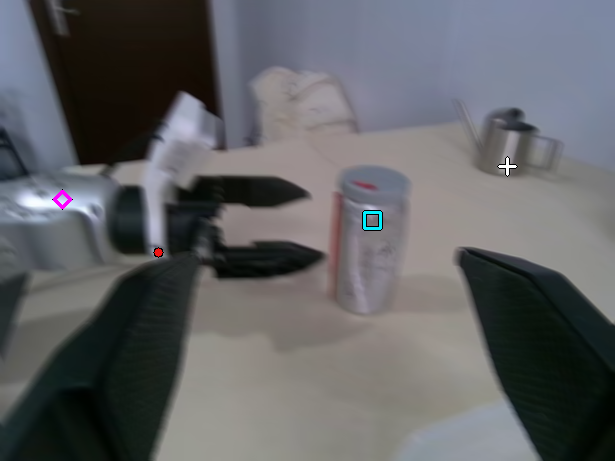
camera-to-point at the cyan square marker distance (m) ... 0.255
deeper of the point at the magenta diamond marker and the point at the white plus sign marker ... point at the white plus sign marker
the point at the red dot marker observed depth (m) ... 0.239
